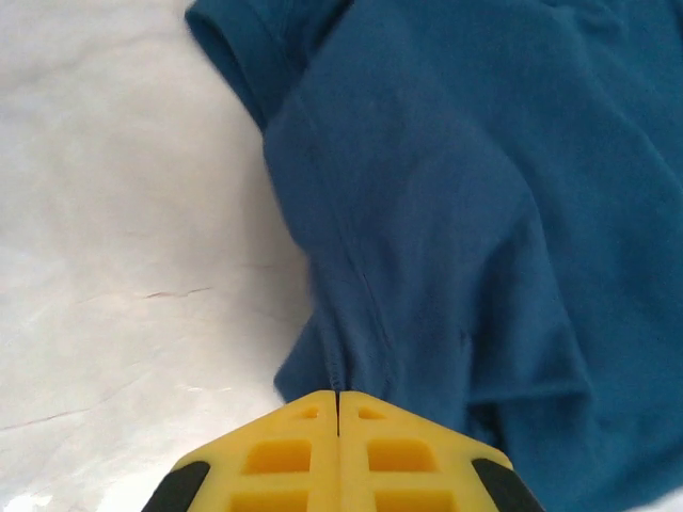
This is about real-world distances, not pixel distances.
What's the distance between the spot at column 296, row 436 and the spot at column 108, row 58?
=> 0.186 m
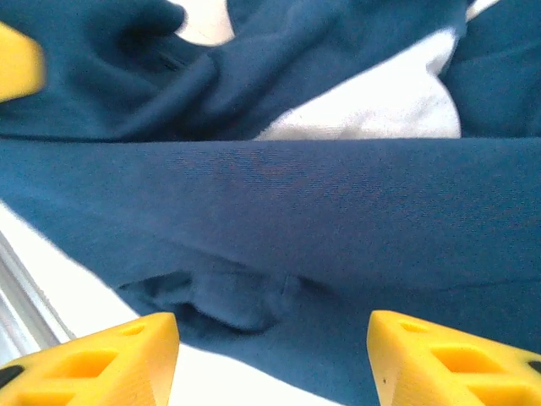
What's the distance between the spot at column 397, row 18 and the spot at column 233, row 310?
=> 0.164 m
